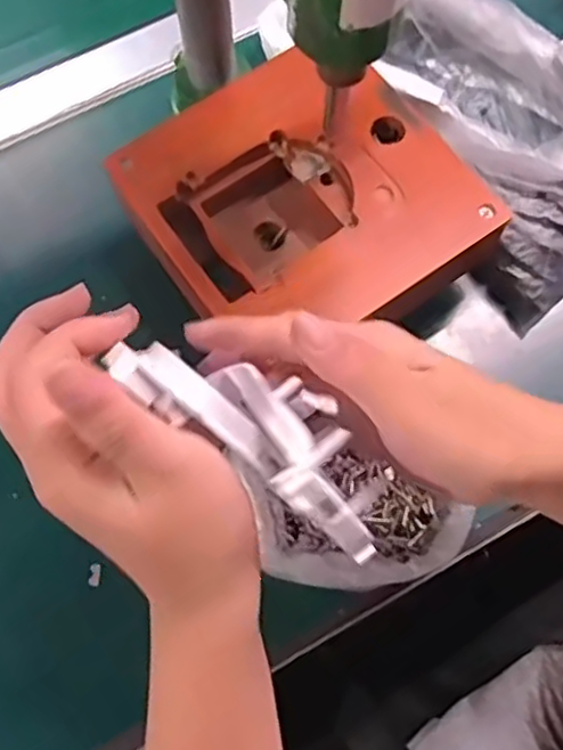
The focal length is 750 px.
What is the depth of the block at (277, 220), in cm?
41.1
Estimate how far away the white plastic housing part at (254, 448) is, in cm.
25.7
